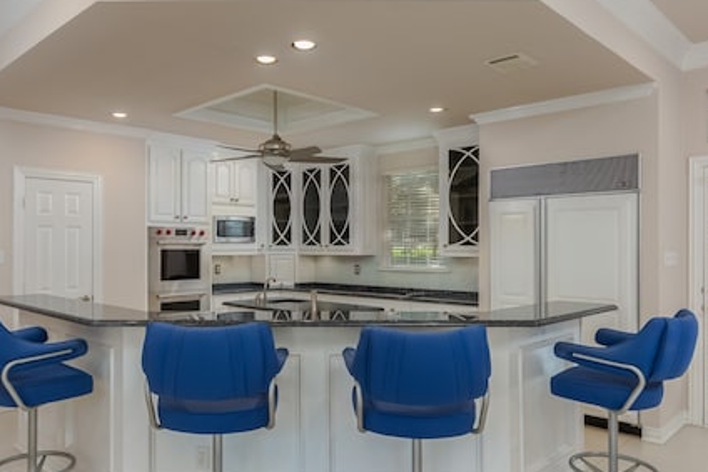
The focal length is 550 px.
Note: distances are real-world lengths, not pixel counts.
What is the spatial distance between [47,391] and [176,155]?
3473mm

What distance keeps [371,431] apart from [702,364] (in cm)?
331

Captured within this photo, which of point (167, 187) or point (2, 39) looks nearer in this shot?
point (2, 39)

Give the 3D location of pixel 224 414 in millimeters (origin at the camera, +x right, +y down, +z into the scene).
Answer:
(-512, 704, 2112)

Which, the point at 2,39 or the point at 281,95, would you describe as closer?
the point at 2,39

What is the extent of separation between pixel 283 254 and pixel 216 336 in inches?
180

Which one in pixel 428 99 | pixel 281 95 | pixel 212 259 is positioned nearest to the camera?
pixel 428 99

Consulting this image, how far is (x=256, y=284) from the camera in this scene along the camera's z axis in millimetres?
6758

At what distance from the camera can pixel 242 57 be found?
319 cm

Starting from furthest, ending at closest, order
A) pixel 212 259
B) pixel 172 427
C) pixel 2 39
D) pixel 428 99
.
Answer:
pixel 212 259
pixel 428 99
pixel 2 39
pixel 172 427

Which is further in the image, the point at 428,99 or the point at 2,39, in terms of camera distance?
the point at 428,99

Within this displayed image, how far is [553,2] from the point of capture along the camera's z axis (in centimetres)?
267

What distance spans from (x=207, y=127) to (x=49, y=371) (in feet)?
10.3

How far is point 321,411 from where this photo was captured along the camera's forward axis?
2583mm

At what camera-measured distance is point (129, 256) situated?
507 cm

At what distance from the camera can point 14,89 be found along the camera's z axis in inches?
145

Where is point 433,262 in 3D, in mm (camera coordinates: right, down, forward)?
(820, 286, 5901)

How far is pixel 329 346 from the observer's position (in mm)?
2592

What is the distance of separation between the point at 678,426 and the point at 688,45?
9.03ft

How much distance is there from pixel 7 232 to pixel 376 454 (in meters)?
3.53

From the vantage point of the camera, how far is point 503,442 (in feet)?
8.65

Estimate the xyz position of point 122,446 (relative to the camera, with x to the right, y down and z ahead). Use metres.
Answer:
(-1.11, 1.01, 2.53)

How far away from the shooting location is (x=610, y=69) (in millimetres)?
3609
